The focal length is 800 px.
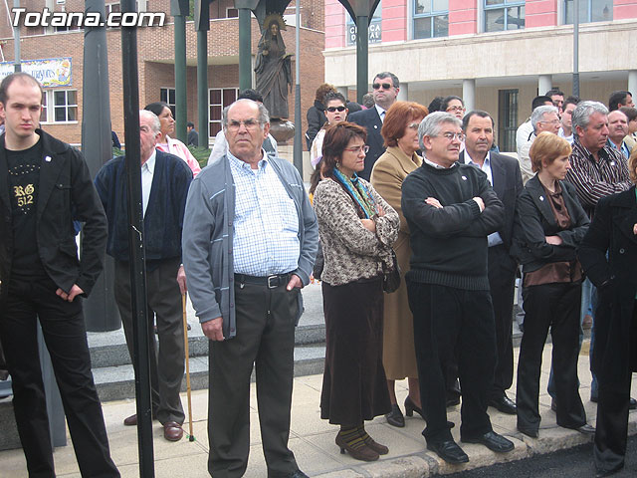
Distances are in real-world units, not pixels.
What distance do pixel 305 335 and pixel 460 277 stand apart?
8.61 feet

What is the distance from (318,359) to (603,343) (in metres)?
2.60

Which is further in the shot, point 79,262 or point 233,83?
point 233,83

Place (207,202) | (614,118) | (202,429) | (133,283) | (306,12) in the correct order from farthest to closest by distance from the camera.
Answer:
1. (306,12)
2. (614,118)
3. (202,429)
4. (207,202)
5. (133,283)

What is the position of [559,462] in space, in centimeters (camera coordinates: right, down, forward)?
(156, 145, 515)

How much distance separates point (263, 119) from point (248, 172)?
31cm

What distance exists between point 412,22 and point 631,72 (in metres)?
8.91

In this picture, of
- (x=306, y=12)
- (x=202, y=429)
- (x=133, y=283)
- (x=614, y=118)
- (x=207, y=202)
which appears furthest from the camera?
(x=306, y=12)

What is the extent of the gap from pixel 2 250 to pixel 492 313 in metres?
2.93

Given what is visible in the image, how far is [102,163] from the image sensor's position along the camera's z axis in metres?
6.82

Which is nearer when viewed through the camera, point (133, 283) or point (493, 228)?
point (133, 283)

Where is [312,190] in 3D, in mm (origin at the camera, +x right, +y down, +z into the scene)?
(-43, -322, 5309)

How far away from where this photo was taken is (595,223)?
5.10 metres

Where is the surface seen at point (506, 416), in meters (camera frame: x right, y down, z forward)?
(1.37, 1.29, 5.79)

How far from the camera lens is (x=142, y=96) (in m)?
36.9

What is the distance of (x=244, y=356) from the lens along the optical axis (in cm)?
436

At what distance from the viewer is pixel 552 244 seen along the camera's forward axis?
529 cm

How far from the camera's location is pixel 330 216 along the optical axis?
16.1 feet

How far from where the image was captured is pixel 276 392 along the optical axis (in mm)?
4516

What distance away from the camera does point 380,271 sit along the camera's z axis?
5.02 metres

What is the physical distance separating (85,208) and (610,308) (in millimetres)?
3240

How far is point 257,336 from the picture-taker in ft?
14.3

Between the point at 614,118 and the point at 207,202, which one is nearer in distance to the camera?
the point at 207,202
